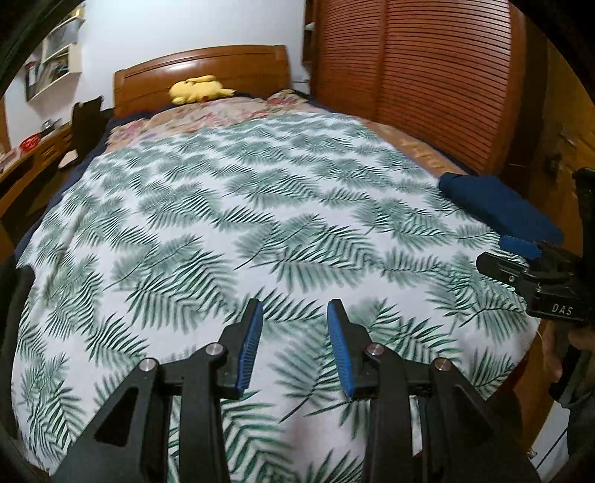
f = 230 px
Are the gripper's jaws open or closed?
open

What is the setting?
It is a bedroom.

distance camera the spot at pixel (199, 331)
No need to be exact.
0.21 m.

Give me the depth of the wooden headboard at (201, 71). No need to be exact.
The depth is 1.24 m.

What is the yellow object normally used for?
cuddling or playing

